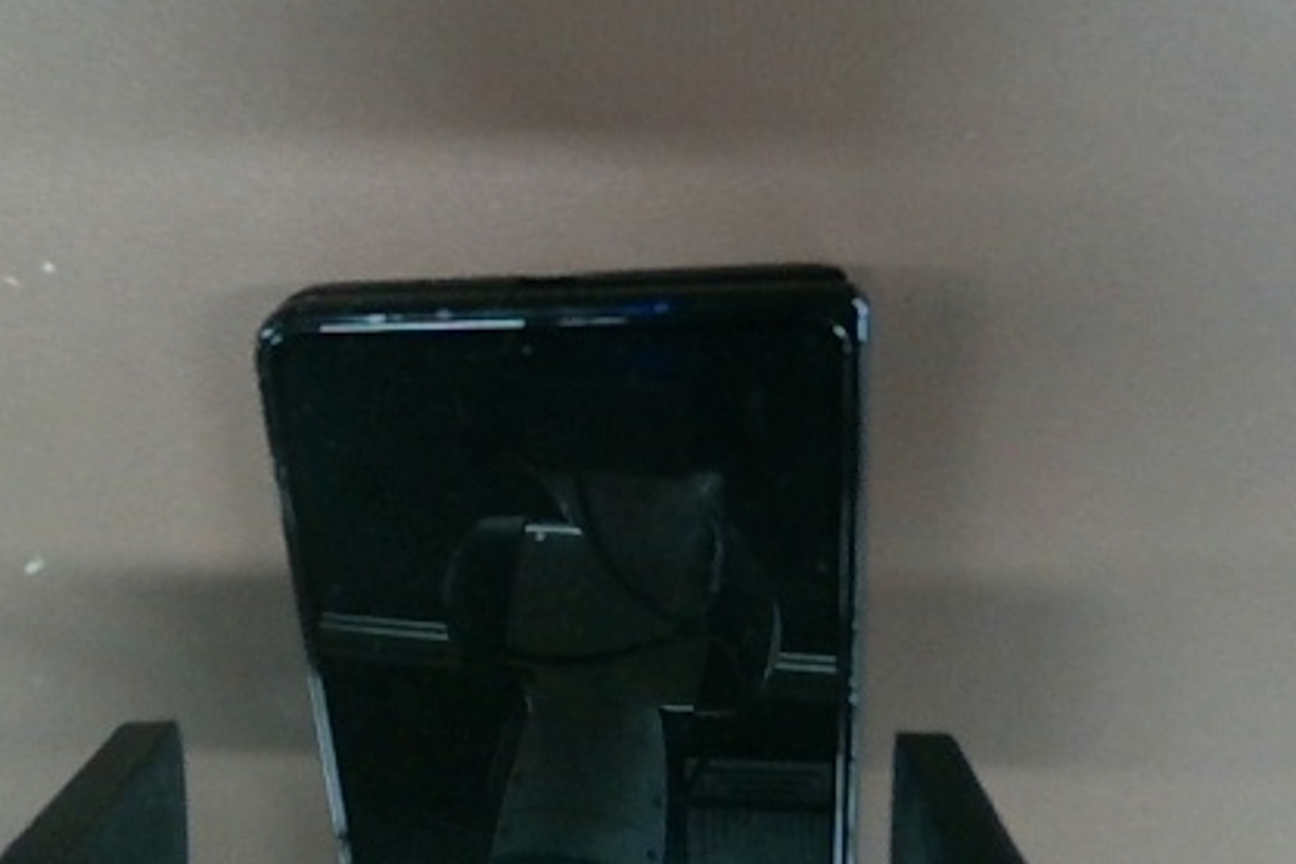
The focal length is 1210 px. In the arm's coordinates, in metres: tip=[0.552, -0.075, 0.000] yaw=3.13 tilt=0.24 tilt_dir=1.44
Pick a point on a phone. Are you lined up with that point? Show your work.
Phone: at (573, 644)
Spot straight below the gripper: (550, 759)
Gap right in the image ≈ 0.004 m
Gap up in the image ≈ 0.023 m
Image right, in the arm's axes = (cos(yaw), sin(yaw)) = (cos(3.13), sin(3.13)) = (-1.000, 0.012)
Image up, in the arm's axes = (-sin(yaw), cos(yaw)) = (-0.012, -1.000)
Move = gap right × image right + gap up × image up = 0.004 × (-1.000, 0.012) + 0.023 × (-0.012, -1.000) = (-0.004, -0.023) m
Target = tip + move = (0.552, -0.075) + (-0.004, -0.023) = (0.548, -0.098) m
Distance to move = √((-0.004)² + (-0.023)²) = 0.023 m
Lined up (within 0.02 m)? 0.023 ≥ 0.02, so no
